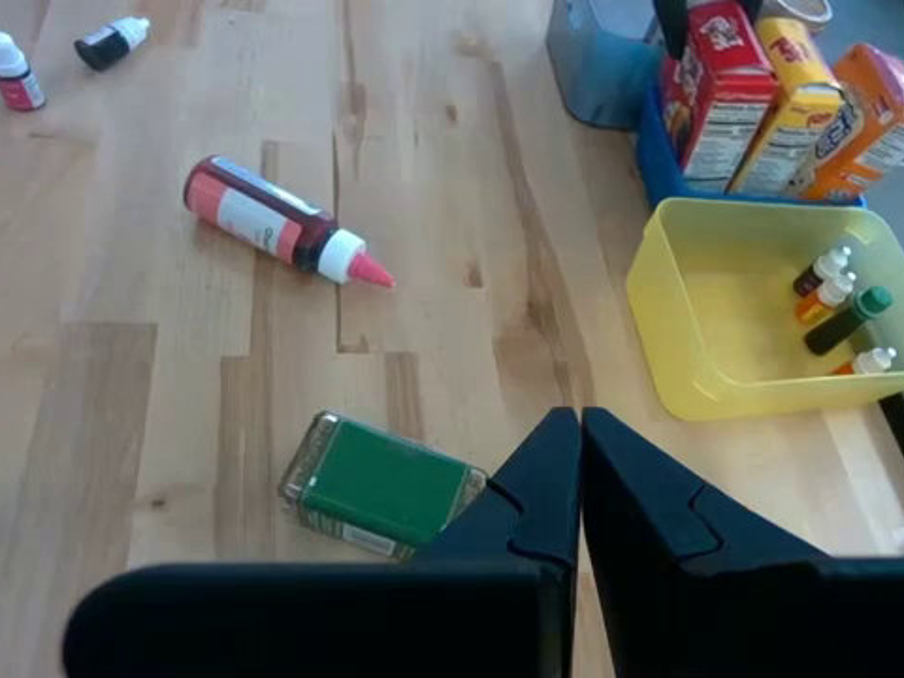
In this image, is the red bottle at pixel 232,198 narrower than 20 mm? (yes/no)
No
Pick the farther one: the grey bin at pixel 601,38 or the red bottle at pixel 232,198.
grey bin
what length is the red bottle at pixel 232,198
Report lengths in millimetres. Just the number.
120
